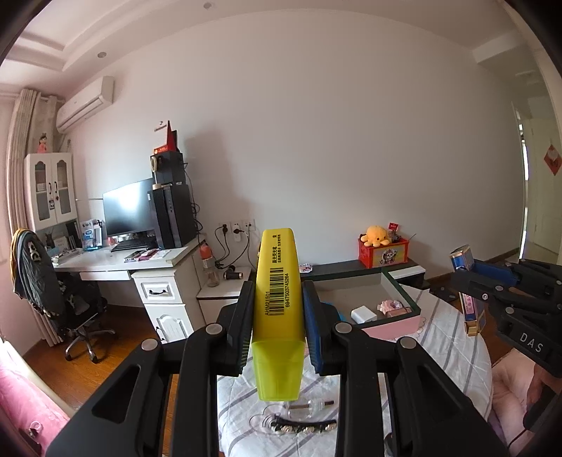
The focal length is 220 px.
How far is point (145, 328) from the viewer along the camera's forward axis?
146.8cm

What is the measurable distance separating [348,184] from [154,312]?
1494 millimetres

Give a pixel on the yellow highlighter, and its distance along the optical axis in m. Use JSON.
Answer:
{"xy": [278, 309], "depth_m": 0.100}

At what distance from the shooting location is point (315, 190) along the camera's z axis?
1432 mm

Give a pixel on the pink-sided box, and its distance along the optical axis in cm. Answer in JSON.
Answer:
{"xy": [393, 326], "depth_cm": 35.2}

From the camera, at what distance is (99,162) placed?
4.564 ft

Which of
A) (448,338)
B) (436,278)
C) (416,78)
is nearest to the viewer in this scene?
(448,338)

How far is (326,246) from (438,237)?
105.0 cm

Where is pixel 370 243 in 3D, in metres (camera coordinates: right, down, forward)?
(0.616, 0.079, 1.313)

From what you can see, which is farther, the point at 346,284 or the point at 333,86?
the point at 333,86

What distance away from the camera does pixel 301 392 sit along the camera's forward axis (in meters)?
0.28

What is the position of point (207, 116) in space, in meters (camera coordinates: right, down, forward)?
(-0.489, -0.814, 1.331)

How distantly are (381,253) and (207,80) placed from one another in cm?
174.8

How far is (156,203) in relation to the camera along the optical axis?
1108mm

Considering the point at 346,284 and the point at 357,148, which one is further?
the point at 357,148

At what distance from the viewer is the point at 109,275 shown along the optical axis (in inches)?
39.23

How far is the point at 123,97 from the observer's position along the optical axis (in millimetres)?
1266

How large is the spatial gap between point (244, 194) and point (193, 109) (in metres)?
0.76

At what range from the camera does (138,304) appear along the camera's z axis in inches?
66.75
